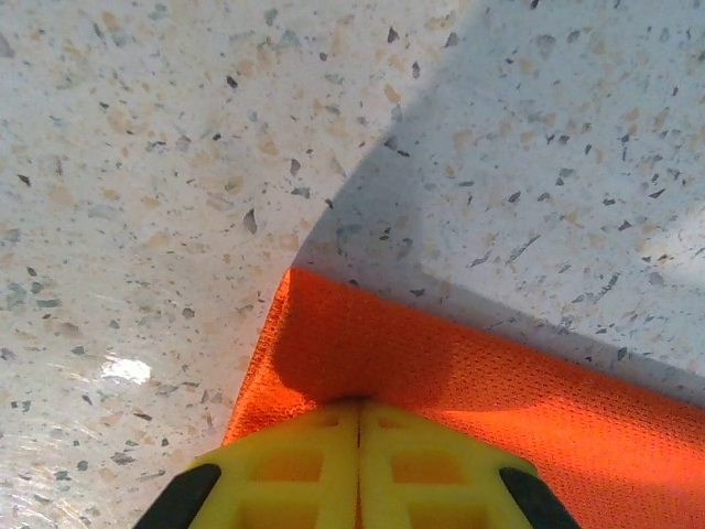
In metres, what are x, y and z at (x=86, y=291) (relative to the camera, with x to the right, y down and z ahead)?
(-0.047, 0.005, 0.076)

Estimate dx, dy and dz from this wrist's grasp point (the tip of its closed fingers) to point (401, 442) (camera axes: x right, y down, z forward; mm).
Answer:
(7, -5, -23)

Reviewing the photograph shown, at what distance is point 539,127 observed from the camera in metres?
0.079

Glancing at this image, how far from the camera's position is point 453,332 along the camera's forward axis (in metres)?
0.086

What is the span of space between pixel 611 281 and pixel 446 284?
38 mm

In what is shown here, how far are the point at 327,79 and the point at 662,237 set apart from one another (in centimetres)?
7.8

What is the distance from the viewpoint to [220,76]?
68mm

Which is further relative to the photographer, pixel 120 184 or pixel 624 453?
pixel 624 453

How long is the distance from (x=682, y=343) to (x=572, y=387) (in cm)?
3.4

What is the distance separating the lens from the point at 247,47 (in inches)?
2.64

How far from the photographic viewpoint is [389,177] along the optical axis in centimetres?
7.8

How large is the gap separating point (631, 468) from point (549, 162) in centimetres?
8.0

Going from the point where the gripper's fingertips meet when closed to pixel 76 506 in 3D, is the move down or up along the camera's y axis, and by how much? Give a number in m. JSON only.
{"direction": "down", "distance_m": 0.018}

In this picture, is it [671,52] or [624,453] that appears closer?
[671,52]

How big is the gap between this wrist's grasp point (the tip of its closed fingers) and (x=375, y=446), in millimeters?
25

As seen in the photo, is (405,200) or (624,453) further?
(624,453)

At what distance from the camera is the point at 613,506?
112mm

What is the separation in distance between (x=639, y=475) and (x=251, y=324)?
0.103m

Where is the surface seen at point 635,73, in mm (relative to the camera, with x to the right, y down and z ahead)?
(52, -35, 78)

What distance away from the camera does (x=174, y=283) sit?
7.8 centimetres

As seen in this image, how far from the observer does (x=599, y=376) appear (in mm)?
97

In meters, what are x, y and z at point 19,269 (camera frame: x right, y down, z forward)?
(-0.057, 0.001, 0.073)

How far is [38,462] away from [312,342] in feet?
0.203

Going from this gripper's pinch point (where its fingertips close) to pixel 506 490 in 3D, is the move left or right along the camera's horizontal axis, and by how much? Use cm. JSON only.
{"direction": "right", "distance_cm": 1.9}

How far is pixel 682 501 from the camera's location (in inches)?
4.45
